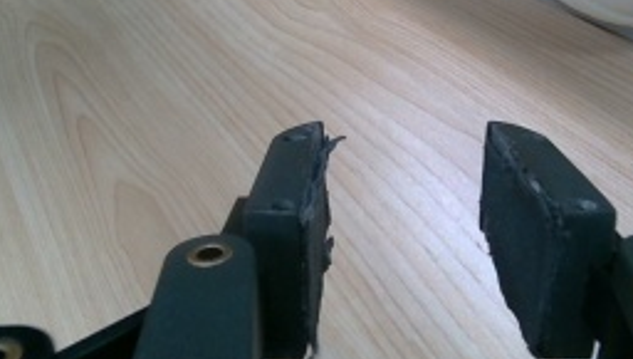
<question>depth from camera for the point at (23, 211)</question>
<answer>275 millimetres, roughly.</answer>
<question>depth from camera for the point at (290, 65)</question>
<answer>262 millimetres, roughly.</answer>
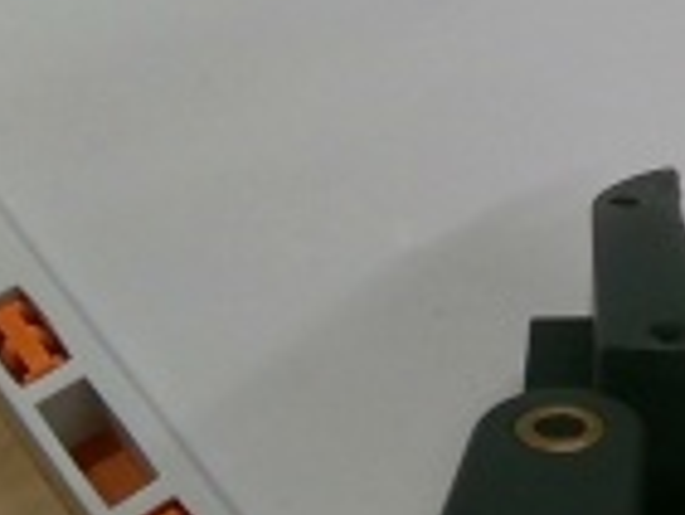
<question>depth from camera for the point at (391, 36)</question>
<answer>116 millimetres, roughly.</answer>
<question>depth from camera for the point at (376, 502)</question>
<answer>88 millimetres, roughly.</answer>
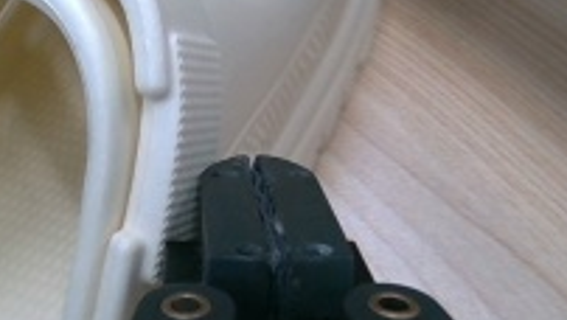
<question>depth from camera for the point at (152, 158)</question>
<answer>101 millimetres, roughly.</answer>
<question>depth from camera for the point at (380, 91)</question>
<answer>187 millimetres, roughly.</answer>
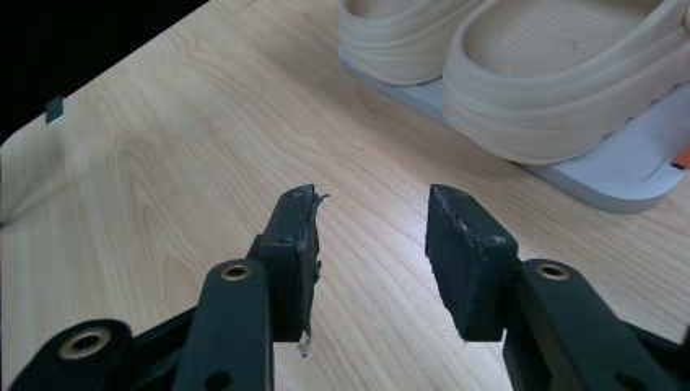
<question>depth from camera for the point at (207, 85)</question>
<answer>344 millimetres, roughly.</answer>
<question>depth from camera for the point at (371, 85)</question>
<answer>274 millimetres, roughly.</answer>
